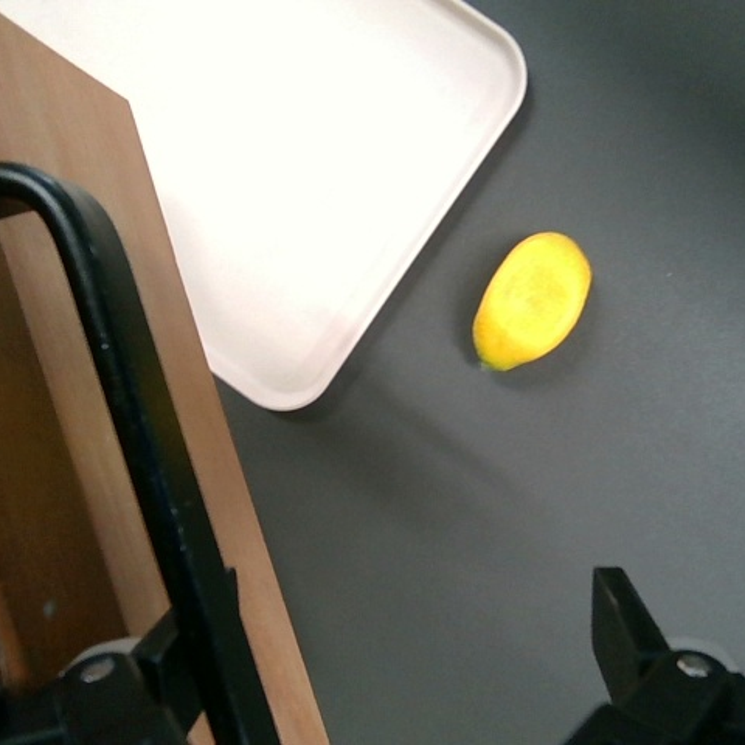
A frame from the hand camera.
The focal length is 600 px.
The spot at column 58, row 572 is two hundred sixty millimetres above the work surface.
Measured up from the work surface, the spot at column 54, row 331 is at two hundred thirty-seven millimetres.
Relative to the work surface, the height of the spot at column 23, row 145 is two hundred twenty-seven millimetres.
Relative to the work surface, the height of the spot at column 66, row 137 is two hundred eight millimetres.
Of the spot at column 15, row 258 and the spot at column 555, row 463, the spot at column 555, row 463 is lower.
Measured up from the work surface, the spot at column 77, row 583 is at two hundred fifty-six millimetres.
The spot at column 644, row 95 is zero millimetres above the work surface.
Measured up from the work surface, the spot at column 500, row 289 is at thirty-five millimetres.
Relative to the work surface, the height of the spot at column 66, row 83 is one hundred ninety-nine millimetres.
